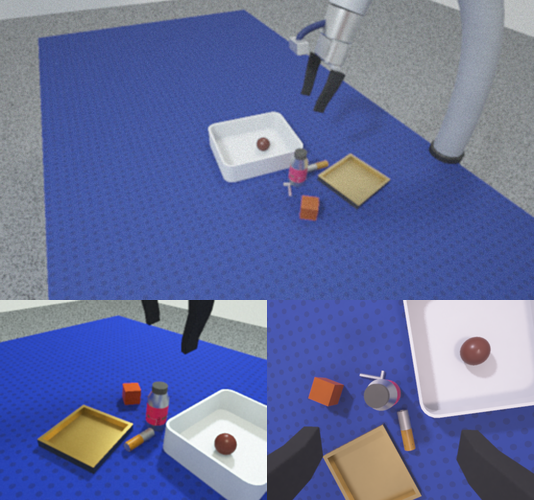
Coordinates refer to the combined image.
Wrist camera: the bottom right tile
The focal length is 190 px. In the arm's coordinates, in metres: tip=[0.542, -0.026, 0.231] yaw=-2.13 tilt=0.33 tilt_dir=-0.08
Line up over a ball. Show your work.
Ball: pixel (475, 351)
Spot straight below the gripper: (409, 406)
Offset right in the picture ≈ 0.088 m
Offset up in the picture ≈ 0.082 m
Picture right, in the arm's axes = (cos(yaw), sin(yaw)) = (cos(-2.13), sin(-2.13)) = (-0.531, -0.848)
Picture up, in the arm's axes = (-sin(yaw), cos(yaw)) = (0.848, -0.531)
Move = offset right × picture right + offset up × picture up = 0.088 × (-0.531, -0.848) + 0.082 × (0.848, -0.531) = (0.023, -0.118) m
Goal = tip + move = (0.542, -0.026) + (0.023, -0.118) = (0.565, -0.144) m
Distance to move = √(0.023² + (-0.118)²) = 0.120 m
Lined up before moving (within 0.02 m)? 0.120 ≥ 0.02, so no
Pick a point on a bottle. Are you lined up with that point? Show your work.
Bottle: pixel (382, 394)
Spot straight below the gripper: (409, 406)
Offset right in the picture ≈ -0.027 m
Offset up in the picture ≈ 0.024 m
Picture right, in the arm's axes = (cos(yaw), sin(yaw)) = (cos(-2.13), sin(-2.13)) = (-0.531, -0.848)
Picture up, in the arm's axes = (-sin(yaw), cos(yaw)) = (0.848, -0.531)
Move = offset right × picture right + offset up × picture up = -0.027 × (-0.531, -0.848) + 0.024 × (0.848, -0.531) = (0.035, 0.010) m
Goal = tip + move = (0.542, -0.026) + (0.035, 0.010) = (0.577, -0.016) m
Distance to move = √(0.035² + 0.010²) = 0.036 m
Lined up (within 0.02 m)? 0.036 ≥ 0.02, so no
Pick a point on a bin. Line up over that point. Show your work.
Bin: pixel (461, 321)
Spot straight below the gripper: (409, 406)
Offset right in the picture ≈ 0.077 m
Offset up in the picture ≈ 0.134 m
Picture right, in the arm's axes = (cos(yaw), sin(yaw)) = (cos(-2.13), sin(-2.13)) = (-0.531, -0.848)
Picture up, in the arm's axes = (-sin(yaw), cos(yaw)) = (0.848, -0.531)
Move = offset right × picture right + offset up × picture up = 0.077 × (-0.531, -0.848) + 0.134 × (0.848, -0.531) = (0.073, -0.136) m
Goal = tip + move = (0.542, -0.026) + (0.073, -0.136) = (0.615, -0.162) m
Distance to move = √(0.073² + (-0.136)²) = 0.154 m
Lined up before moving (within 0.02 m)? 0.154 ≥ 0.02, so no
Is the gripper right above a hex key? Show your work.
Hex key: pixel (373, 376)
Spot straight below the gripper: (409, 406)
Offset right in the picture ≈ -0.061 m
Offset up in the picture ≈ 0.050 m
Picture right, in the arm's axes = (cos(yaw), sin(yaw)) = (cos(-2.13), sin(-2.13)) = (-0.531, -0.848)
Picture up, in the arm's axes = (-sin(yaw), cos(yaw)) = (0.848, -0.531)
Move = offset right × picture right + offset up × picture up = -0.061 × (-0.531, -0.848) + 0.050 × (0.848, -0.531) = (0.075, 0.025) m
Goal = tip + move = (0.542, -0.026) + (0.075, 0.025) = (0.617, -0.001) m
Distance to move = √(0.075² + 0.025²) = 0.079 m
Lined up (within 0.02 m)? 0.079 ≥ 0.02, so no
